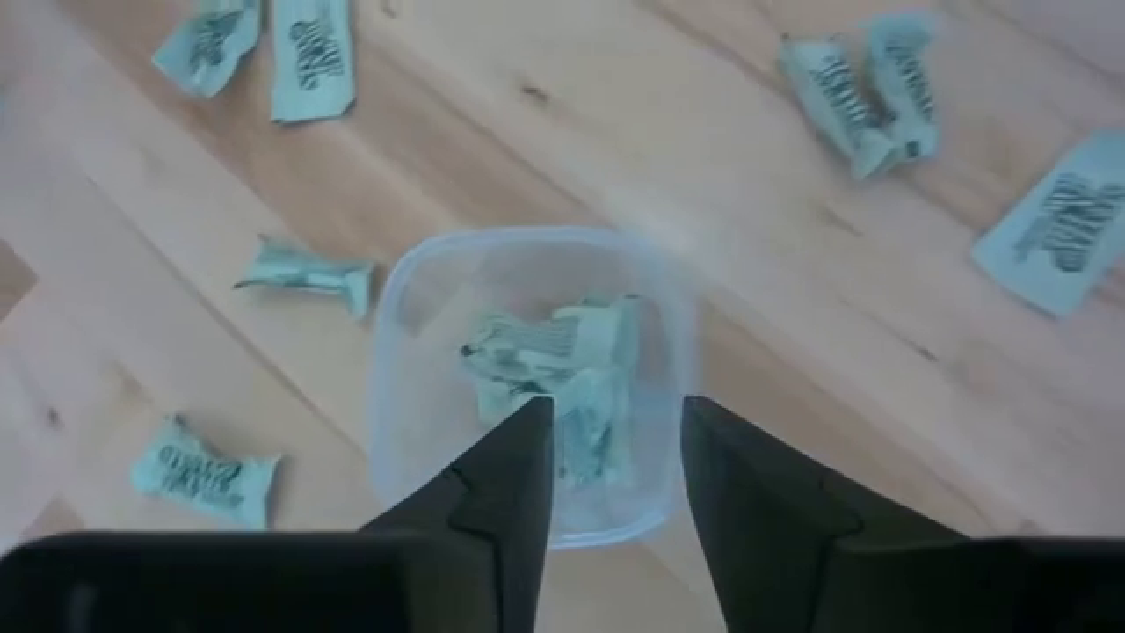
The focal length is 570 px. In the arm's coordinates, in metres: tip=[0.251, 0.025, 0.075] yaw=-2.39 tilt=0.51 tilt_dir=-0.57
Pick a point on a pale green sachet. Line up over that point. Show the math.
Pale green sachet: pixel (313, 76)
Spot straight below the gripper: (628, 410)
Error right in the image ≈ -0.130 m
Error up in the image ≈ 0.136 m
Image right, in the arm's axes = (cos(yaw), sin(yaw)) = (cos(-2.39), sin(-2.39)) = (-0.731, -0.683)
Image up, in the arm's axes = (-sin(yaw), cos(yaw)) = (0.683, -0.731)
Move = error right · image right + error up · image up = -0.130 · (-0.731, -0.683) + 0.136 · (0.683, -0.731) = (0.188, -0.011) m
New position = tip + move = (0.251, 0.025) + (0.188, -0.011) = (0.439, 0.014) m
Length of the move = √(0.188² + (-0.011)²) = 0.188 m
Already lined up (within 0.02 m)? 0.188 ≥ 0.02, so no
